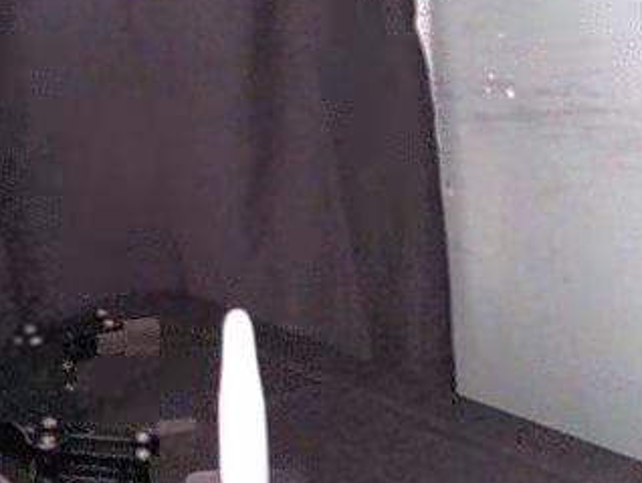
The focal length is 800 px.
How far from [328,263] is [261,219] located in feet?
0.316

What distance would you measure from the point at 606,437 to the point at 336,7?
0.529 metres

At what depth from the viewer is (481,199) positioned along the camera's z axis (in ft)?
3.009

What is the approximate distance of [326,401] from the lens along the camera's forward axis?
60.2 cm

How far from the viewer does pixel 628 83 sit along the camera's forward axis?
30.10 inches

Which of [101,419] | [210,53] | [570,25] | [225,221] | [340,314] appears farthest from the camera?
[340,314]

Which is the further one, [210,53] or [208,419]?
[210,53]

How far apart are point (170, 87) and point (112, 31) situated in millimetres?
88

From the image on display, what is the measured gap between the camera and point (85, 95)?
0.803 m

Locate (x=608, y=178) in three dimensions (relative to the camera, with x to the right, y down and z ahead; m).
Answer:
(0.269, -0.061, 0.803)

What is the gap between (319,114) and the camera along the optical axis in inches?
35.48

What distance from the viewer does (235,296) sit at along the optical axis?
3.042 feet

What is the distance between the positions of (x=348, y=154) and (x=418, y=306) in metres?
0.192

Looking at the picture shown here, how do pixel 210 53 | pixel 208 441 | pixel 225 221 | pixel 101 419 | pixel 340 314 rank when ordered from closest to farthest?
pixel 208 441, pixel 101 419, pixel 210 53, pixel 225 221, pixel 340 314

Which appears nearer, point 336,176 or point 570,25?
point 570,25

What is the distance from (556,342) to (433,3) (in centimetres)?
38.8

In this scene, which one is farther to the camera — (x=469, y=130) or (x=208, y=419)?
(x=469, y=130)

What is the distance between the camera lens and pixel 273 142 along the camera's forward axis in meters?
0.897

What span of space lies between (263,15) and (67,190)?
286mm

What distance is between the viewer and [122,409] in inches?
24.06

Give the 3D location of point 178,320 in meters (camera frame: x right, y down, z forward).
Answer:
(-0.144, 0.079, 0.798)

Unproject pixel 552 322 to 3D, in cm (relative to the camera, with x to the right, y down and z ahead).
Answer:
(23.8, 8.3, 88.9)

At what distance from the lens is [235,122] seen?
0.879m
